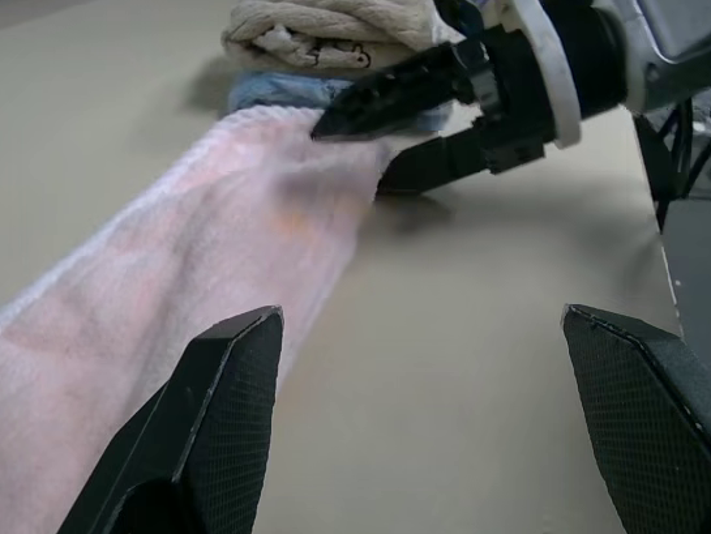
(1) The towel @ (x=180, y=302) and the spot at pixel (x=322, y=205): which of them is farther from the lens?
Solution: spot at pixel (x=322, y=205)
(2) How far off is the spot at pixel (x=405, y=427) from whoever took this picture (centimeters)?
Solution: 18
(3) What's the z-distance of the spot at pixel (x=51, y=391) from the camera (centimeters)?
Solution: 17
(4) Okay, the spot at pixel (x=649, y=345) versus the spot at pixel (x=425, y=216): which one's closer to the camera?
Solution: spot at pixel (x=649, y=345)
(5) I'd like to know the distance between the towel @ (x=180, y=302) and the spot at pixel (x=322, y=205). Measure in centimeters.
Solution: 9
